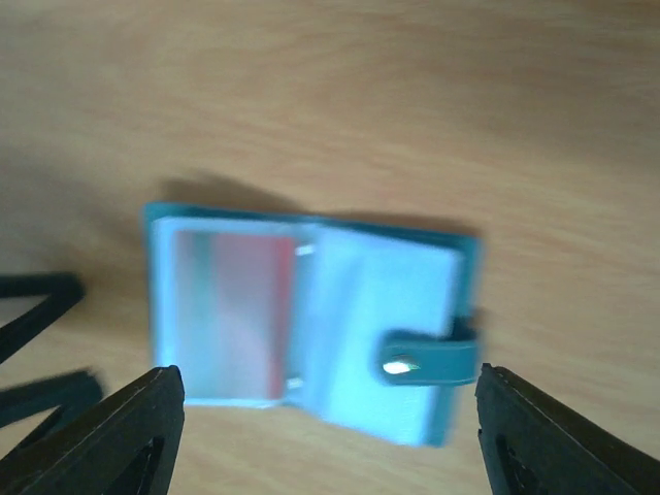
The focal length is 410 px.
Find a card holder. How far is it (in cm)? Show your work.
Position in the image: (331, 319)
Endpoints: (151, 303), (478, 345)
Apparent span = √((478 - 151)² + (345 - 303)²) = 330 px
Real span ≈ 15.0 cm
Distance from the camera = focal length · real span / apparent span = 410 · 15.0 / 330 = 18.6 cm
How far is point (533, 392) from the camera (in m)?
0.075
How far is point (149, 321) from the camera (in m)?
0.229
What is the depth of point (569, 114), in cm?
15.9
